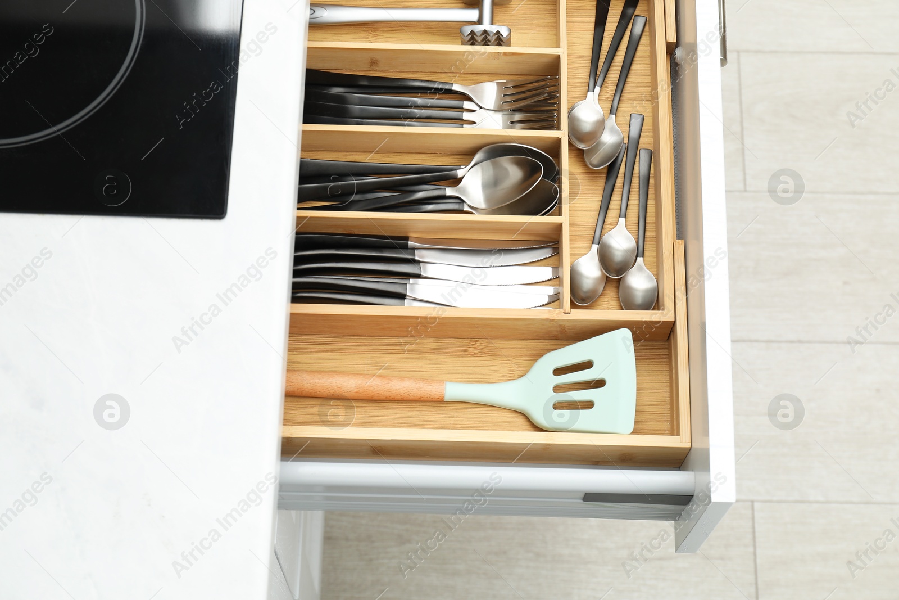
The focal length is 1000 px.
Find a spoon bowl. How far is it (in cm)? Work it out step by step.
Position in the image: (587, 277)
Opposite edges: (582, 305), (593, 244)
Size in the image = sqrt((593 - 582)^2 + (305 - 244)^2) = 62 px
Actual size: about 5.1 cm
Depth = focal length * actual size / size in the image = 1000 * 5.1 / 62 = 82.3 cm
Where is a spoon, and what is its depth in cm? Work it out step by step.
Position in the image: (404, 181)
Opposite edges: (299, 188), (548, 156)
Size in the image = sqrt((548 - 299)^2 + (188 - 156)^2) = 251 px
Actual size: about 20.5 cm
Depth = focal length * actual size / size in the image = 1000 * 20.5 / 251 = 81.7 cm
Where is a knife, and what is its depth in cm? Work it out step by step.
Position in the image: (445, 284)
Opposite edges: (314, 277), (558, 292)
Size in the image = sqrt((558 - 314)^2 + (292 - 277)^2) = 244 px
Actual size: about 19.8 cm
Depth = focal length * actual size / size in the image = 1000 * 19.8 / 244 = 81.1 cm
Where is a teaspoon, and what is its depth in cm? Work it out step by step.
Position in the image: (620, 237)
Opposite edges: (614, 278), (636, 112)
Size in the image = sqrt((636 - 614)^2 + (278 - 112)^2) = 167 px
Actual size: about 13.5 cm
Depth = focal length * actual size / size in the image = 1000 * 13.5 / 167 = 80.8 cm
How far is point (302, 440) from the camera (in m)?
0.734
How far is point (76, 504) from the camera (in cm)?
58.3
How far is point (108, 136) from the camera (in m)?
0.637
